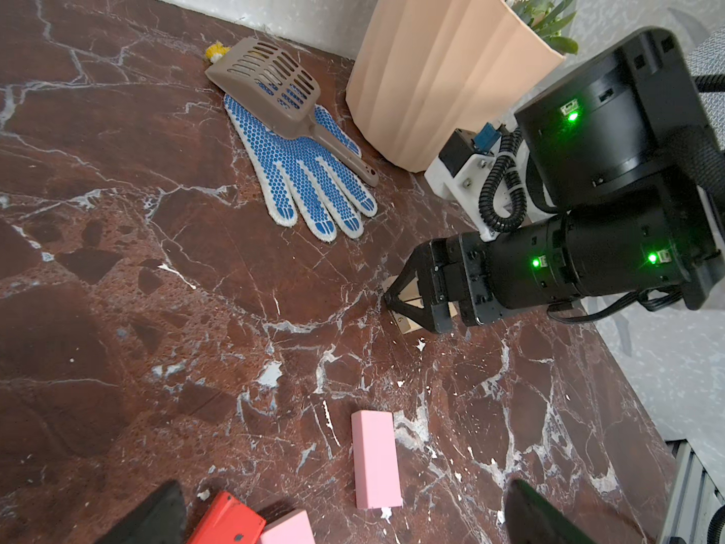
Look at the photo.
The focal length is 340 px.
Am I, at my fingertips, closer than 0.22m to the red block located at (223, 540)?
yes
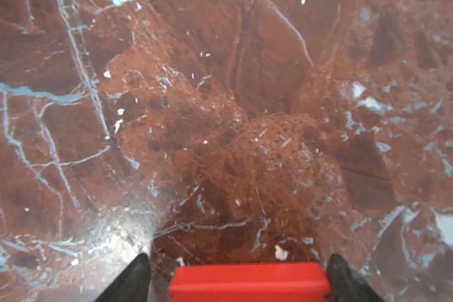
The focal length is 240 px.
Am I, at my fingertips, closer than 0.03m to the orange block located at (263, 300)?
yes
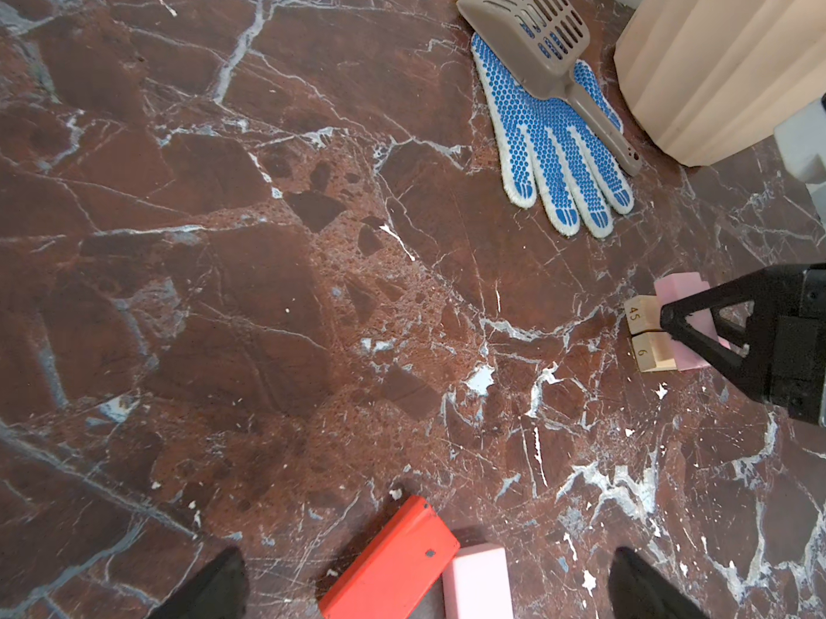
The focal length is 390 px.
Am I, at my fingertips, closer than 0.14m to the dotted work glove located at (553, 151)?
no
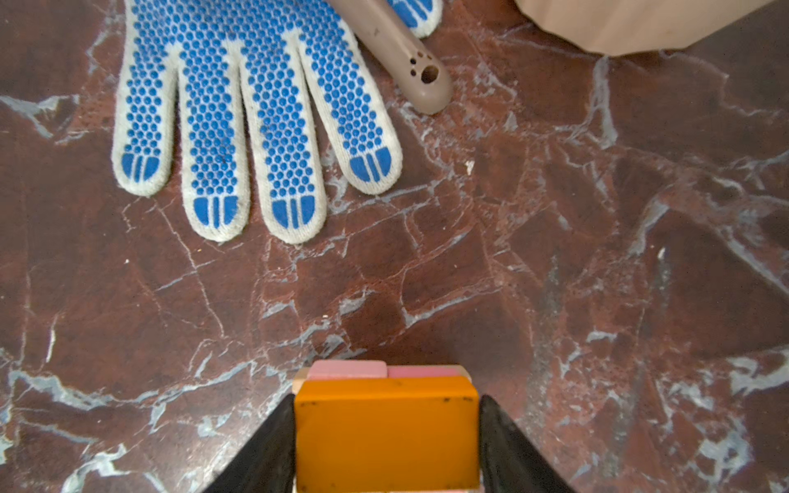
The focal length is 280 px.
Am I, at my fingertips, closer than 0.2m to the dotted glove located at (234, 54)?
yes
